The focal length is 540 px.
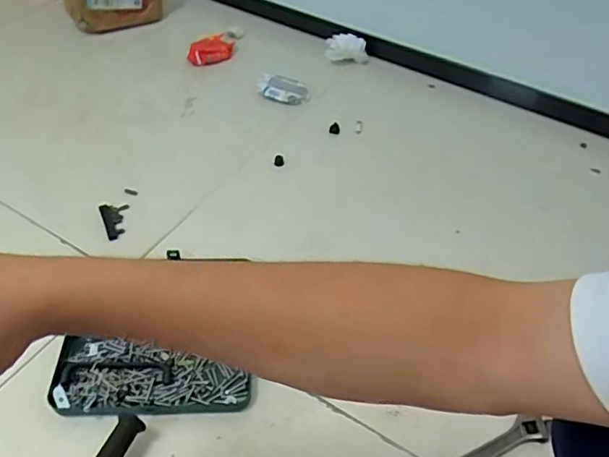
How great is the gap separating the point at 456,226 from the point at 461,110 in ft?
1.159

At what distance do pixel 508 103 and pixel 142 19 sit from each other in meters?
0.820

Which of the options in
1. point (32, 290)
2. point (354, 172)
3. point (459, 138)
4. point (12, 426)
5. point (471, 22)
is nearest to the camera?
point (32, 290)

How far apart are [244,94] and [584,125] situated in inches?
27.30

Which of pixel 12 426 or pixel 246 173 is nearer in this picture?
pixel 12 426

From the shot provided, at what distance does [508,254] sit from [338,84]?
501mm

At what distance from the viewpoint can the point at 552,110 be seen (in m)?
1.088

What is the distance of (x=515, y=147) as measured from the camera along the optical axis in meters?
1.131

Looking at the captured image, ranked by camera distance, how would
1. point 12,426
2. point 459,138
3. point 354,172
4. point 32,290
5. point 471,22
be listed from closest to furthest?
point 32,290
point 12,426
point 471,22
point 354,172
point 459,138

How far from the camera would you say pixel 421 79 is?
1175 millimetres

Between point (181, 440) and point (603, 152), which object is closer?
point (181, 440)

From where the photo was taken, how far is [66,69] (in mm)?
1134

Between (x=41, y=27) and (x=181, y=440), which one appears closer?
(x=181, y=440)

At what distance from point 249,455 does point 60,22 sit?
3.393 feet

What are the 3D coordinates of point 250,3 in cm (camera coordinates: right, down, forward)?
(-13.0, -54.0, 128.8)

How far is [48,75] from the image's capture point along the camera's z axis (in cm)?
115.1

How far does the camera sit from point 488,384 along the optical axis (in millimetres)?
264

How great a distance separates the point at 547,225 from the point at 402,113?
388 mm

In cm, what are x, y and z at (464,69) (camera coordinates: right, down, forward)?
(34.2, -34.1, 114.3)

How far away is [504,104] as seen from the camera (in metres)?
1.114

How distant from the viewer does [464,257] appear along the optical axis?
96.1cm

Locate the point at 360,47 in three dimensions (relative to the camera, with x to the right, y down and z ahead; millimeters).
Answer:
(124, -401, 1183)

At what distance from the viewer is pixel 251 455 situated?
2.122 feet
